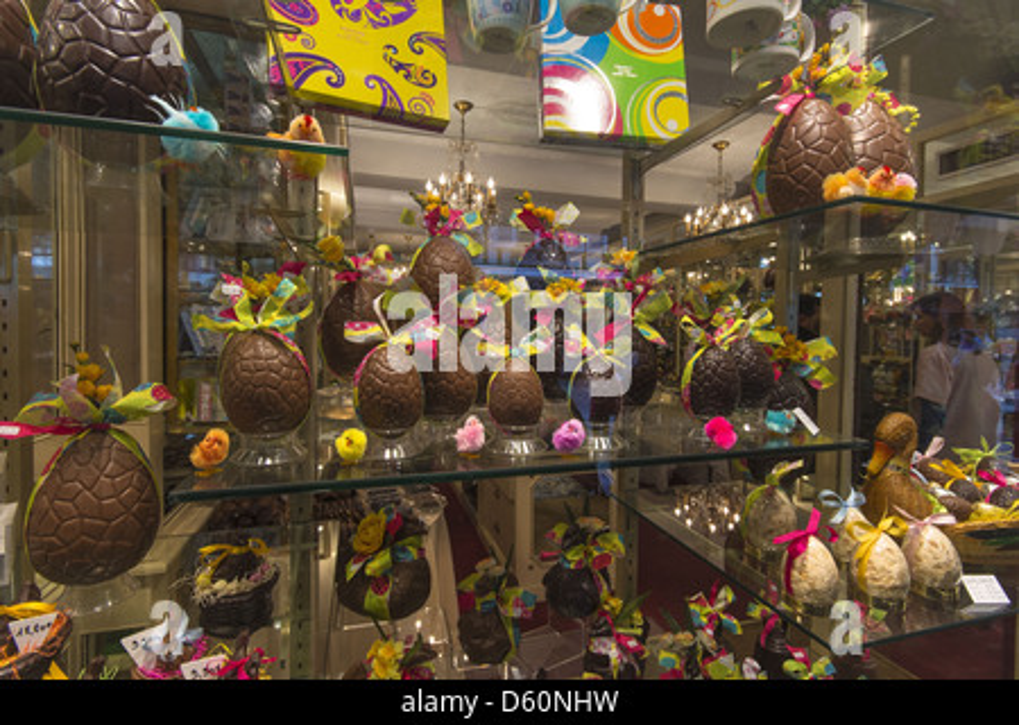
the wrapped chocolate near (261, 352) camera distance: 27 in
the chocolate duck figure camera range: 39 in
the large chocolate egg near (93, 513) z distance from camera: 25 in
